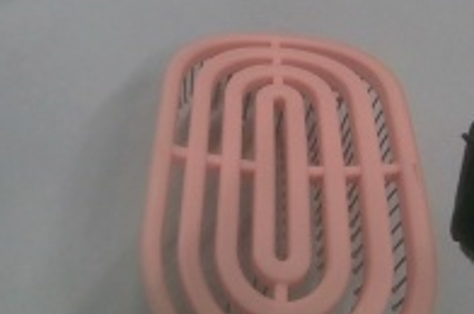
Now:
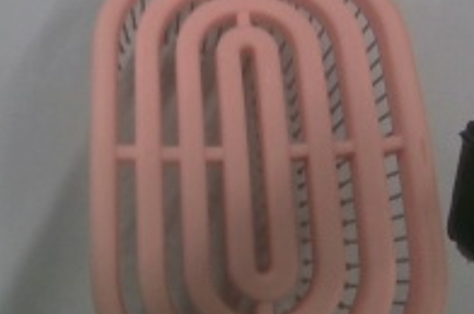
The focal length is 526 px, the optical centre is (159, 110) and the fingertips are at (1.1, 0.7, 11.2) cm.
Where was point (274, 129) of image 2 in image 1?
[296, 152]
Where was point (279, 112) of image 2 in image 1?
[301, 141]
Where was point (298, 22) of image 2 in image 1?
[321, 87]
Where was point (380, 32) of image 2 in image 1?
[383, 94]
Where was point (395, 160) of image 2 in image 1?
[393, 185]
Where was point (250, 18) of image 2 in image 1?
[283, 80]
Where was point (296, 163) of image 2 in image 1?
[313, 182]
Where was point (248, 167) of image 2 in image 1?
[273, 182]
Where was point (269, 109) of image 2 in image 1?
[293, 138]
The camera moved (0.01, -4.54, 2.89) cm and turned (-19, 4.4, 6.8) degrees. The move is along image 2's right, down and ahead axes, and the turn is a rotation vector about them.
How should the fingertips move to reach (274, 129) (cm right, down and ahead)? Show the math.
Same point in image 1: (296, 152)
Lens distortion: small
With the camera's turn undone = (296, 152) rotated by (19, -4.4, -6.8) degrees = (251, -39)
Parallax in y = -39 - 129 = -168 px
Pixels from centre = -39 - 110 = -149 px
Depth = (focal length · move down - pixels from centre · move ahead) / parallax = (526 · (-4.54) - (-149) · 2.89) / (-168) = (-2388.04 - (-430.61)) / (-168) = -1957.43 / (-168) = 11.7 cm
Right of the camera = (x - centre x) · depth / focal length = (274 - 159) · 11.7 / 526 = 2.6 cm
Down from the camera = (y - centre y) · depth / focal length = (129 - 110) · 11.7 / 526 = 0.4 cm
From the fingertips = (right, down, depth) - fingertips = (2.6, 0.4, 11.7) - (1.1, 0.7, 11.2) = (1.5, -0.3, 0.5) cm
Between the fingers? maybe
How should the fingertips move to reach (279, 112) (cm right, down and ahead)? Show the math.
Same point in image 1: (301, 141)
Lens distortion: small
With the camera's turn undone = (301, 141) rotated by (19, -4.4, -6.8) degrees = (255, -51)
Parallax in y = -51 - 112 = -163 px
Pixels from centre = -51 - 110 = -161 px
Depth = (focal length · move down - pixels from centre · move ahead) / parallax = (526 · (-4.54) - (-161) · 2.89) / (-163) = (-2388.04 - (-465.29)) / (-163) = -1922.75 / (-163) = 11.8 cm
Right of the camera = (x - centre x) · depth / focal length = (279 - 159) · 11.8 / 526 = 2.7 cm
Down from the camera = (y - centre y) · depth / focal length = (112 - 110) · 11.8 / 526 = 0.0 cm
From the fingertips = (right, down, depth) - fingertips = (2.7, 0.0, 11.8) - (1.1, 0.7, 11.2) = (1.6, -0.7, 0.6) cm
Between the fingers? maybe
